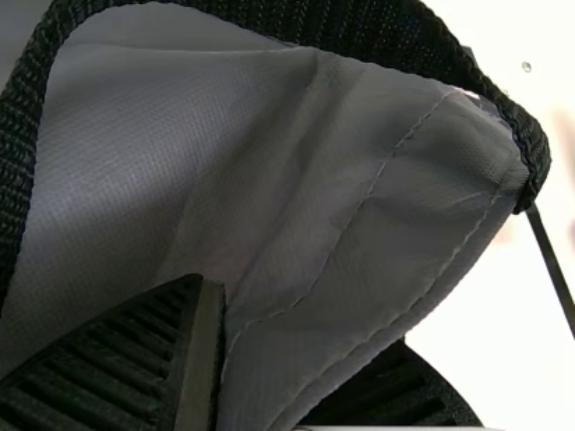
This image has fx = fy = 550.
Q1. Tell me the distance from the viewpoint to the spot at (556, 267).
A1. Maybe 49.6cm.

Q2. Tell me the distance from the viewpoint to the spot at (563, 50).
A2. Maybe 63.4cm.

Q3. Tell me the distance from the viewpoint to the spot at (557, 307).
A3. Maybe 47.5cm.

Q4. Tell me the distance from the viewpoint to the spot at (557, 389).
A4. Maybe 43.8cm.

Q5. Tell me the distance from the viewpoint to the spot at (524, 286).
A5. Maybe 46.7cm.

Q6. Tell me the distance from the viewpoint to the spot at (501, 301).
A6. Maybe 44.8cm.

